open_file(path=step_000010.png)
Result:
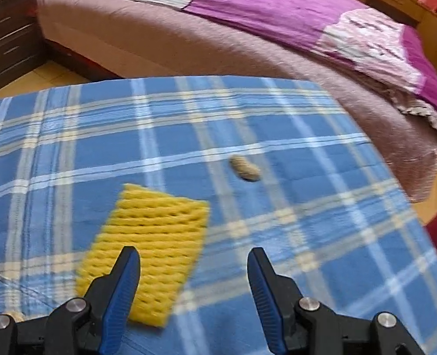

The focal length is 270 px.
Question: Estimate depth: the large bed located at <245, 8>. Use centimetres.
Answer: 68.5 cm.

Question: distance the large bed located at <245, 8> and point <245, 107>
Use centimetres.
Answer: 60.4 cm.

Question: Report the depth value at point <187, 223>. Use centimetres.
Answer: 15.9 cm.

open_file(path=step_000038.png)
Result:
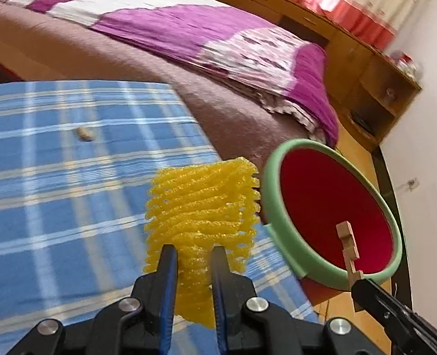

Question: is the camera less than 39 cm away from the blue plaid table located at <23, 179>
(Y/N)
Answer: Y.

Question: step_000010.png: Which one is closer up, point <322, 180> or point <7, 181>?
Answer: Point <7, 181>.

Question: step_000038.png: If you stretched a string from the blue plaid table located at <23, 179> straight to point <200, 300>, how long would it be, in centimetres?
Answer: 21.8 cm.

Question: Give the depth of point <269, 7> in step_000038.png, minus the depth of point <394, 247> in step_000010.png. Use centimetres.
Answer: 232.5 cm.

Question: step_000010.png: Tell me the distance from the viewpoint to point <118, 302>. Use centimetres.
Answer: 8.1 cm.

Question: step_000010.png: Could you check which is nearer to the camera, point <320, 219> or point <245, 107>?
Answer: Point <320, 219>.

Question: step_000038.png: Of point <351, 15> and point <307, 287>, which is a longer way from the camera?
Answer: Point <351, 15>.

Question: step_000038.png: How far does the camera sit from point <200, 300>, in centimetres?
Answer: 11.7 cm.

